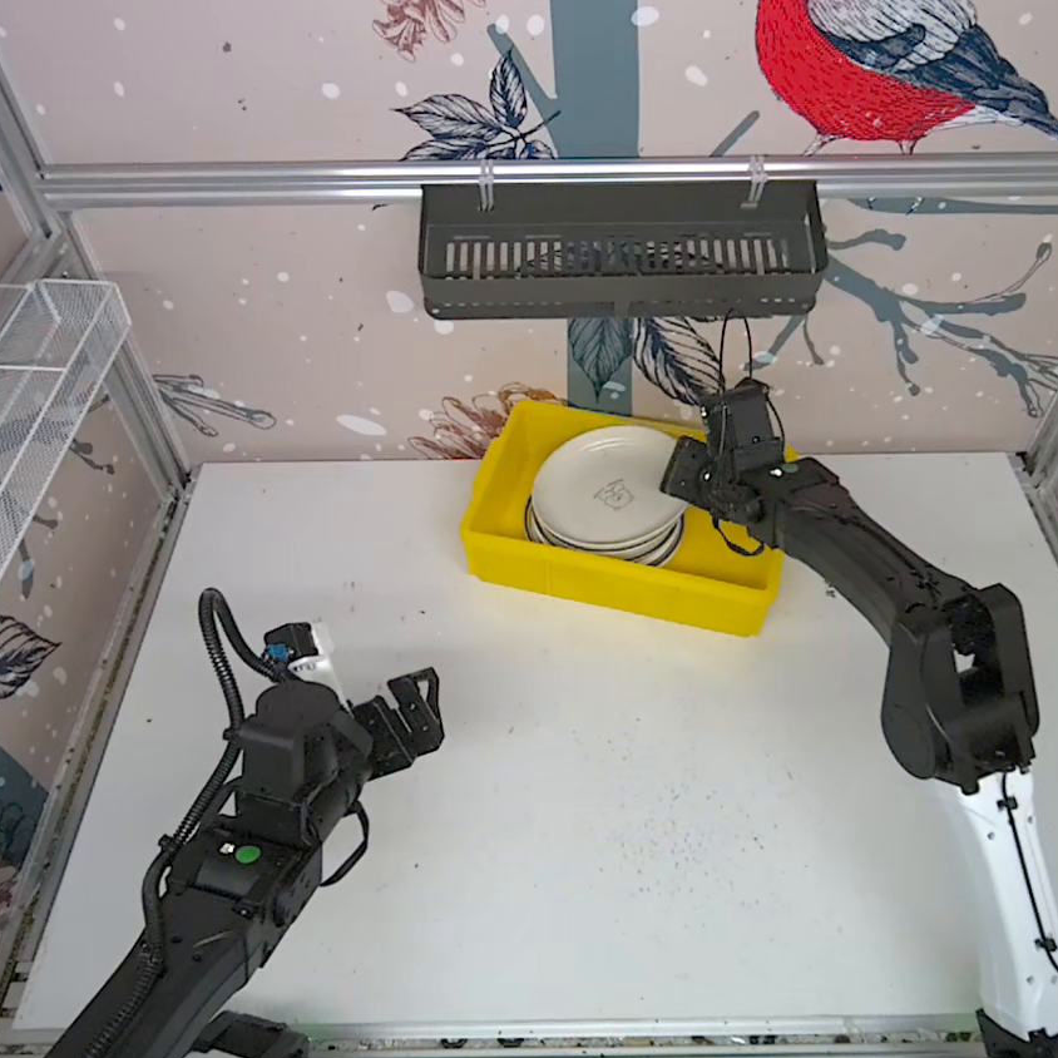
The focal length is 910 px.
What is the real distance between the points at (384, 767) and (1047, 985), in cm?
51.9
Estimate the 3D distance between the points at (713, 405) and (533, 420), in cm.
38.9
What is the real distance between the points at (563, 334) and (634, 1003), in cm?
75.8
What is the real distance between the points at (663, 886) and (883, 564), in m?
0.390
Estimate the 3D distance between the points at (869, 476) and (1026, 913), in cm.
70.8
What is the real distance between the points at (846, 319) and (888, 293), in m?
0.056
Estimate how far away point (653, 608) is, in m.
1.101
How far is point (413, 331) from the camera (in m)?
1.143
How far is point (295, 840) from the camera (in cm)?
62.8
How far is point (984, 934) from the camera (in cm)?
66.8
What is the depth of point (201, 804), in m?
0.628
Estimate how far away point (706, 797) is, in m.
0.932
